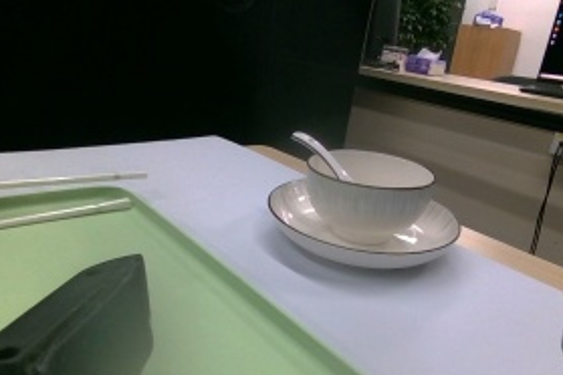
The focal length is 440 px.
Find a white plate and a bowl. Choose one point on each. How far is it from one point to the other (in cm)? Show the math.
White plate: at (390, 257), depth ~ 34.4 cm
Bowl: at (368, 206), depth ~ 35.3 cm
Gap in the image plane ~ 4.4 cm
Depth gap = 35.3 - 34.4 = 0.9 cm
Distance = sqrt(gap in the image plane**2 + depth gap**2) = sqrt(4.4**2 + 0.9**2) = 4.5 cm
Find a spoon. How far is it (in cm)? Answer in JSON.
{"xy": [303, 138], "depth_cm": 41.9}
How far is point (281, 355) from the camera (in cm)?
25.8
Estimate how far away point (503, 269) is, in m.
0.40
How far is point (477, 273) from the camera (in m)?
0.39
